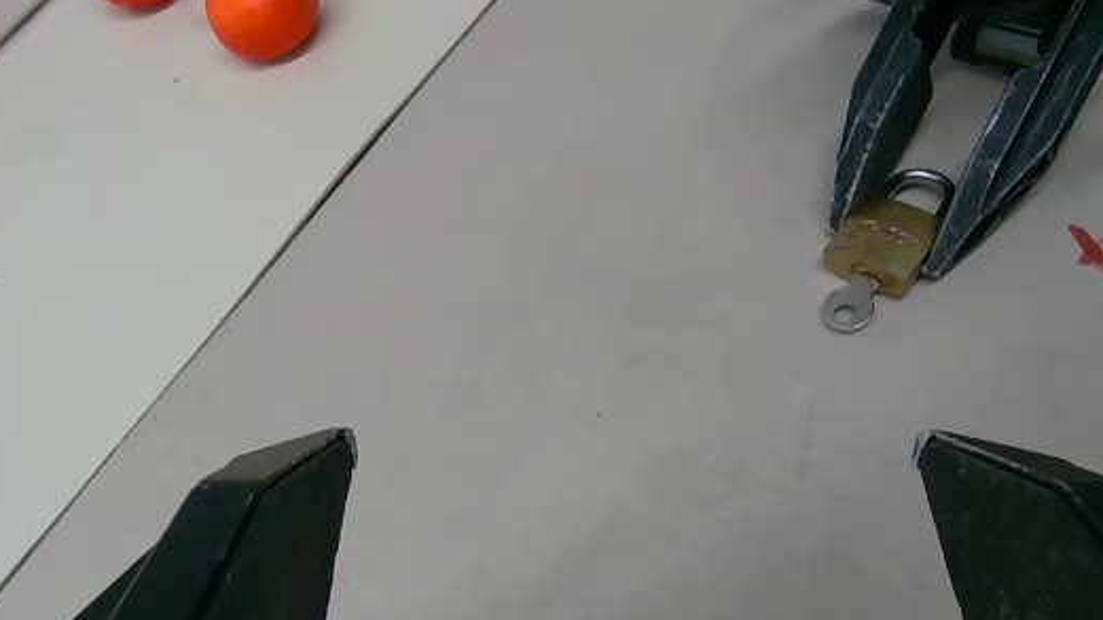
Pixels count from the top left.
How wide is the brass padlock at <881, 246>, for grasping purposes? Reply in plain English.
Side to side, the width of the brass padlock at <881, 246> is about 0.023 meters.
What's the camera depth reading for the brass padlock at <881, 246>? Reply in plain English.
In camera coordinates, the brass padlock at <881, 246> has a depth of 0.216 meters.
